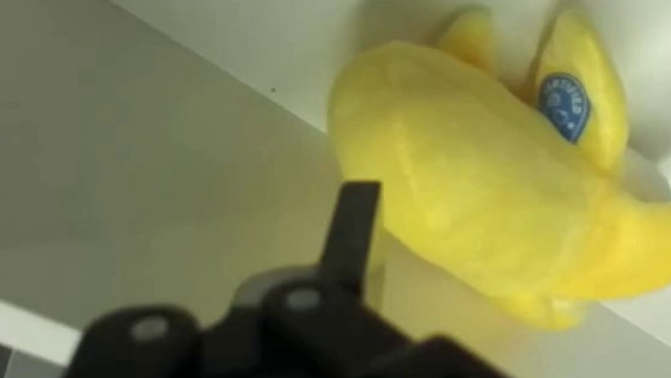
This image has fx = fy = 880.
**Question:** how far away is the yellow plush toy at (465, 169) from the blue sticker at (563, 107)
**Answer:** 3.7 centimeters

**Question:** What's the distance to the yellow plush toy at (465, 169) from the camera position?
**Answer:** 20.7 centimeters

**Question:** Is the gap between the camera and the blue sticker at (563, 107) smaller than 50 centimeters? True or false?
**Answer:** true

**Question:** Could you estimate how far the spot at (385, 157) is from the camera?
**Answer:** 21.0 centimeters

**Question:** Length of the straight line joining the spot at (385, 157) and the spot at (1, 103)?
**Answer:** 8.6 centimeters

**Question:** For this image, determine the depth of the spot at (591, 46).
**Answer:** 22.1 centimeters

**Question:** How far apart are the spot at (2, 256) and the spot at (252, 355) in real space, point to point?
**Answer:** 8.8 centimeters

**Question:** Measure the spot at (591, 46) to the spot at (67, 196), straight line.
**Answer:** 13.2 centimeters

